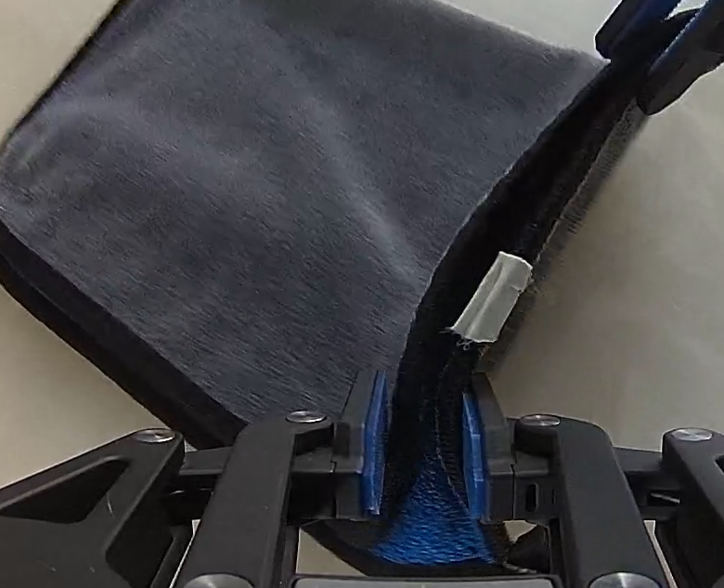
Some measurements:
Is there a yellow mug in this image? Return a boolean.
false
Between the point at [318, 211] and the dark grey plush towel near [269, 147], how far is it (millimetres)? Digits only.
38
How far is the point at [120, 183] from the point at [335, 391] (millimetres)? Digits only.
133
